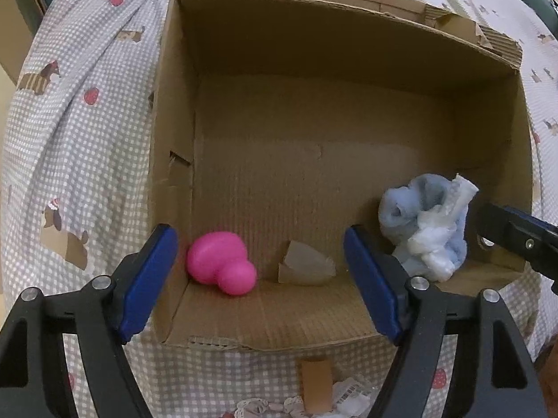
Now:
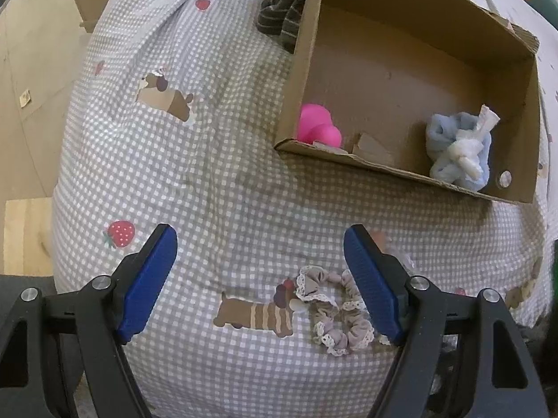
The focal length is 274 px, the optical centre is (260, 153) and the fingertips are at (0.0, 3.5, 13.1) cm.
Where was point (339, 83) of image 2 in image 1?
[250, 184]
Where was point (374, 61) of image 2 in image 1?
[296, 138]
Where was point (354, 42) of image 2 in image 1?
[262, 120]
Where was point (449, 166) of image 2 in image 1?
[411, 261]
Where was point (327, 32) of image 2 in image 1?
[223, 116]
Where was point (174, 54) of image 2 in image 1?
[63, 180]
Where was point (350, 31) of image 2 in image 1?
[256, 104]
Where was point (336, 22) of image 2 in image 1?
[234, 98]
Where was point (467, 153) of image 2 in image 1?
[433, 248]
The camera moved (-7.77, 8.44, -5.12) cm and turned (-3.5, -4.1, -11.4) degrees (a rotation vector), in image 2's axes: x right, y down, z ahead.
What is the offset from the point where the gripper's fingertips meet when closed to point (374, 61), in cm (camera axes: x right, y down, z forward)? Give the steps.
Match in image 1: (296, 138)
Lens distortion: too large to triangulate
Estimated depth ≈ 27.6 cm
Right of the camera ≈ 12.9 cm
Down from the camera ≈ -10.3 cm
Offset = (right, down, depth) - fingertips = (12.9, -10.3, 27.6) - (0.0, 3.5, 13.1) = (12.9, -13.8, 14.5) cm
Would closing now pinch that exact spot? no
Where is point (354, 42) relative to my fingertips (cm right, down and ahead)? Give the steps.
Match in image 1: (262, 120)
Lens distortion: too large to triangulate
Estimated depth ≈ 27.6 cm
Right of the camera ≈ 10.5 cm
Down from the camera ≈ -12.4 cm
Offset = (right, down, depth) - fingertips = (10.5, -12.4, 27.6) - (0.0, 3.5, 13.1) = (10.5, -15.9, 14.5) cm
Would closing now pinch that exact spot? no
